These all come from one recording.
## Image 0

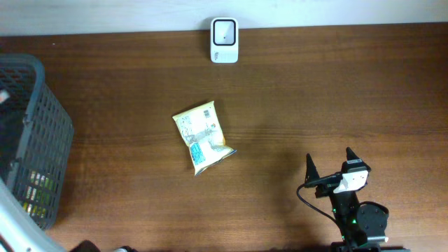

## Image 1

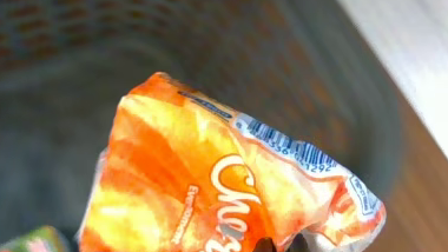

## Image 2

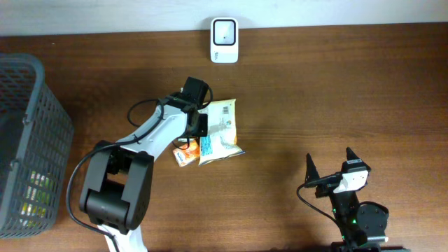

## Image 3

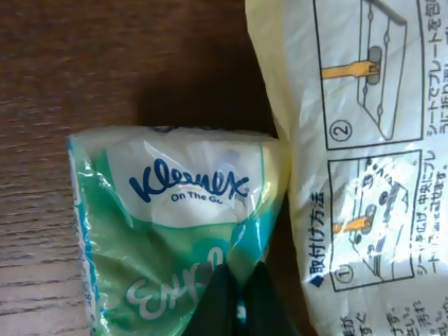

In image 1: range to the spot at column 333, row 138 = 55.0 centimetres
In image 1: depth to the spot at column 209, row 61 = 52.5 centimetres
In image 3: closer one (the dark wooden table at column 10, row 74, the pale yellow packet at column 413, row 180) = The pale yellow packet
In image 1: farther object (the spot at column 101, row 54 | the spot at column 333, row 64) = The spot at column 333, row 64
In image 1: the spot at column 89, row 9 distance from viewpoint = 41.8 centimetres
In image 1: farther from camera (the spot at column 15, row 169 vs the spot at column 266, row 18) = The spot at column 266, row 18
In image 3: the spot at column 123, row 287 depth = 8.8 centimetres
